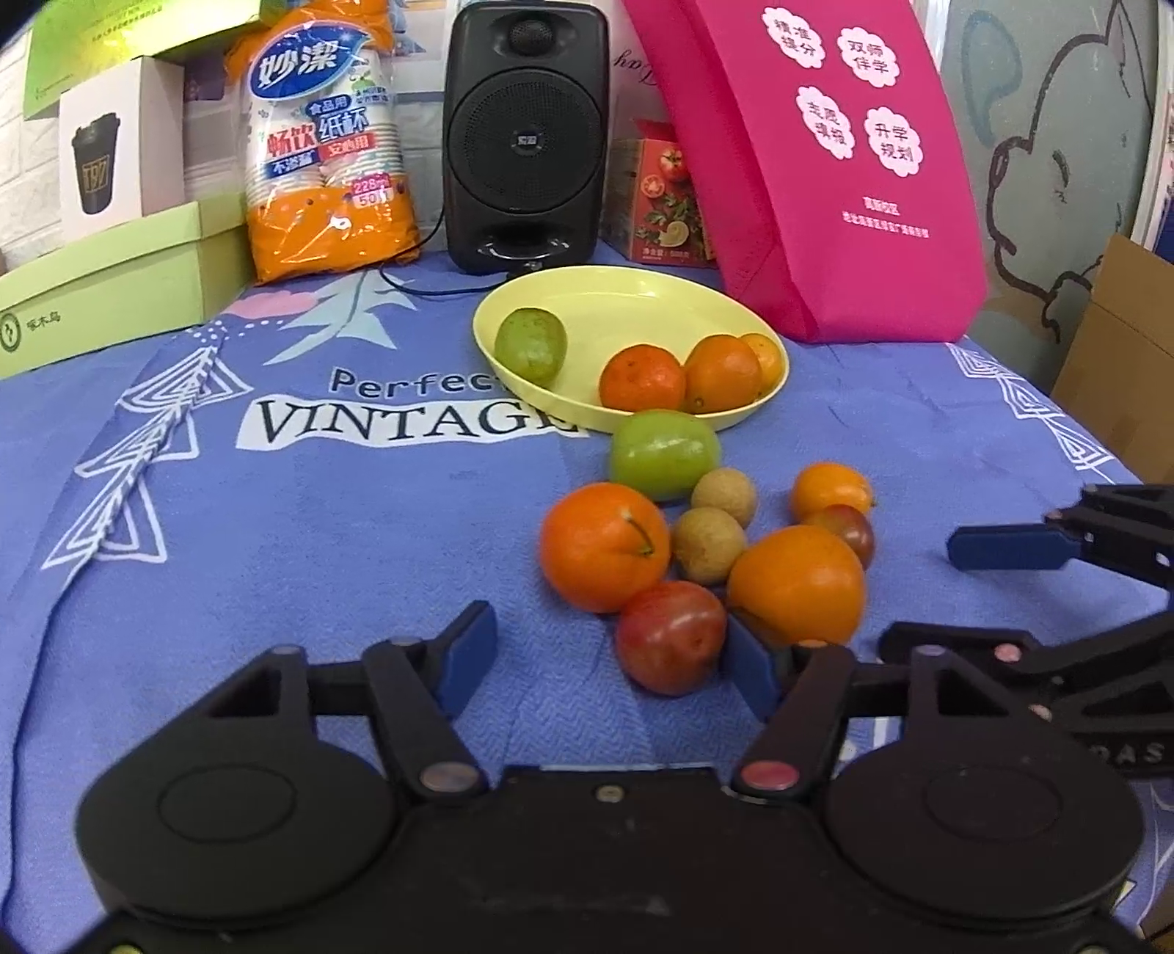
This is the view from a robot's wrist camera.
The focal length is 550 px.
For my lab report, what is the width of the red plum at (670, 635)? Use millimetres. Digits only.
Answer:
29
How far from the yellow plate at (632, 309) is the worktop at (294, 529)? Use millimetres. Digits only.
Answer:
267
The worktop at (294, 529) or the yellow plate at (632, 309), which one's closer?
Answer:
worktop
